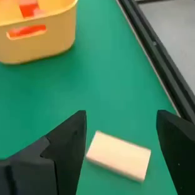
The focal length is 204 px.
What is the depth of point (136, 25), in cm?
32.8
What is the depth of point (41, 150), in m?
0.06
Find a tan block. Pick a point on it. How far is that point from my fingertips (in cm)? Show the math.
Where the fingertips would meet: pixel (121, 118), depth: about 10.9 cm
Tan block: pixel (118, 156), depth: about 20.4 cm
Forward = object depth - fingertip depth = 20.4 - 10.9 = 9.5 cm
Right of the fingertips: about 0.6 cm
Down from the fingertips: about 5.5 cm
Distance = sqrt(forward^2 + right^2 + down^2) = sqrt(9.5^2 + 0.6^2 + 5.5^2) = 11.0 cm
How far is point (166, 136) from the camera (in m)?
0.09
